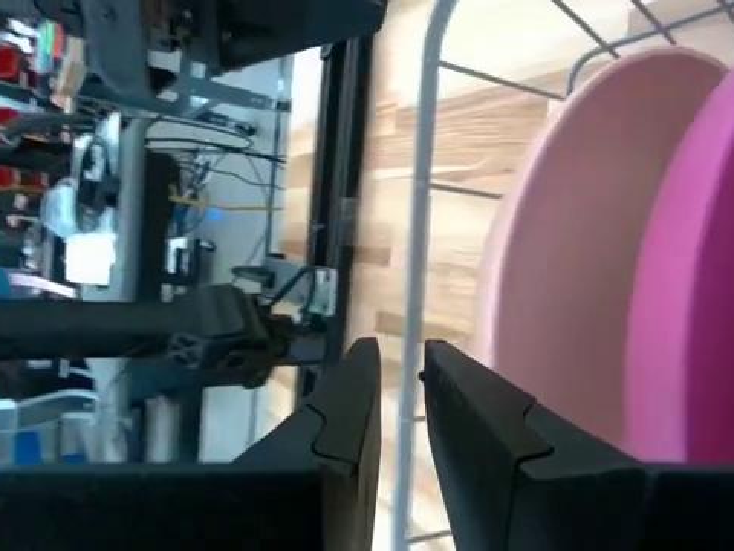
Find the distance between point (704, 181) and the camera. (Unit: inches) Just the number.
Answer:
4.1
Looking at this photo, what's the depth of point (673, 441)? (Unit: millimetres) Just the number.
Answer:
99
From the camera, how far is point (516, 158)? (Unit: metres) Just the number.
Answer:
0.375
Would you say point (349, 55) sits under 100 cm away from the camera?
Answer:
yes
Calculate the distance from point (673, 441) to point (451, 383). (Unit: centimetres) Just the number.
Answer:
5.1
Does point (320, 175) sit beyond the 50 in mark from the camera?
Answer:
no
